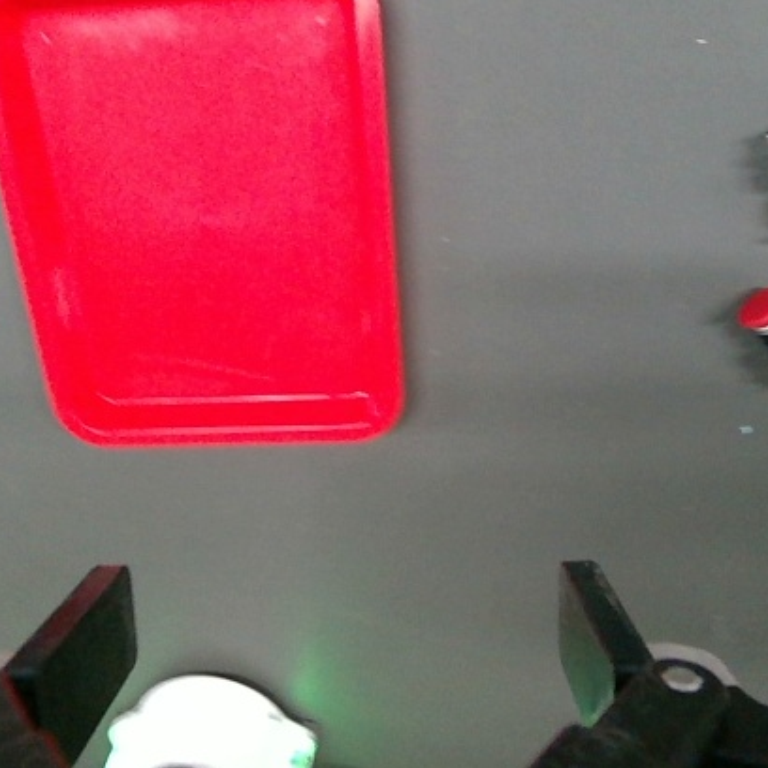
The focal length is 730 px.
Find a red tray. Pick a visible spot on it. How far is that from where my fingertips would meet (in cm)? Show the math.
Where the fingertips would meet: pixel (349, 611), depth ≈ 16.4 cm
Red tray: pixel (183, 110), depth ≈ 49.5 cm
Forward = object depth - fingertip depth = 49.5 - 16.4 = 33.1 cm
Right of the fingertips ≈ -13.4 cm
Down from the fingertips ≈ -21.6 cm
Distance = √(forward² + right² + down²) = √(33.1² + (-13.4)² + (-21.6)²) = 41.7 cm
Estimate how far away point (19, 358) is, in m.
0.566
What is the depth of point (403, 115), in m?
0.491
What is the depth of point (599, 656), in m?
0.119
